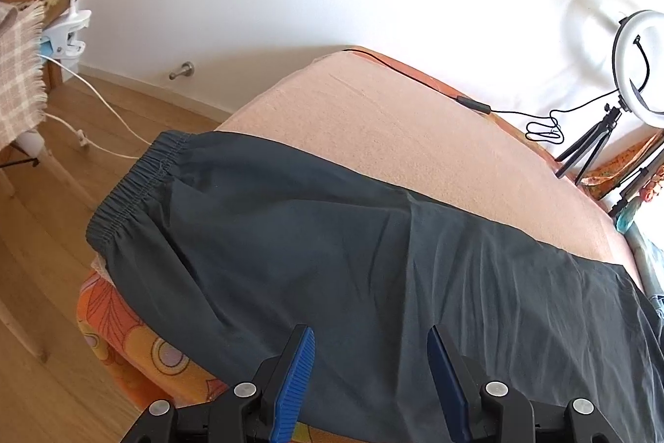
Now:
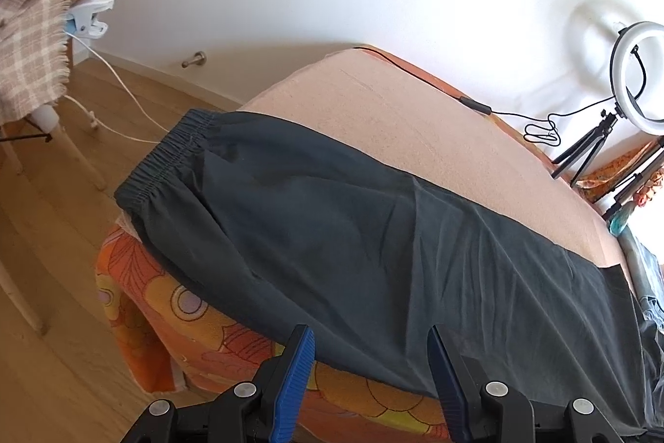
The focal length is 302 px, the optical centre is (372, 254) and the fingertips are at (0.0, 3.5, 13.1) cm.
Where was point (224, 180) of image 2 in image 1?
[193, 214]
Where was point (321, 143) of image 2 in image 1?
[305, 163]
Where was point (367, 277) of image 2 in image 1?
[355, 311]
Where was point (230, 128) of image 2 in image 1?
[203, 151]
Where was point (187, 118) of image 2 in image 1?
[158, 142]
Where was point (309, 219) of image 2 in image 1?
[292, 252]
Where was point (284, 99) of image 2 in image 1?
[267, 112]
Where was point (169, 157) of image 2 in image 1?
[136, 189]
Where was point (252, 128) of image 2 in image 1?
[227, 150]
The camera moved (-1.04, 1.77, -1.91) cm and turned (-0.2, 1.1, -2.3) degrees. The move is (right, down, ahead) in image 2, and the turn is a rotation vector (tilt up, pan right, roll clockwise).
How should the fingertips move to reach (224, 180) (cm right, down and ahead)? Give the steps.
Match in image 1: (193, 214)
Lens distortion: too large to triangulate
Depth by eye ≈ 16.8 cm
Right of the camera ≈ -9.2 cm
Down from the camera ≈ -4.6 cm
From the fingertips = (right, down, depth) − fingertips = (-9.2, -4.6, 16.8) − (0.0, 3.5, 13.1) = (-9.2, -8.1, 3.7) cm
Would the fingertips close on that exact spot? no
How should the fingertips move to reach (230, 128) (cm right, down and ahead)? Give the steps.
Match in image 1: (203, 151)
Lens distortion: too large to triangulate
Depth by eye ≈ 18.6 cm
Right of the camera ≈ -10.2 cm
Down from the camera ≈ -9.1 cm
From the fingertips = (right, down, depth) − fingertips = (-10.2, -9.1, 18.6) − (0.0, 3.5, 13.1) = (-10.2, -12.6, 5.5) cm
Would the fingertips close on that exact spot? no
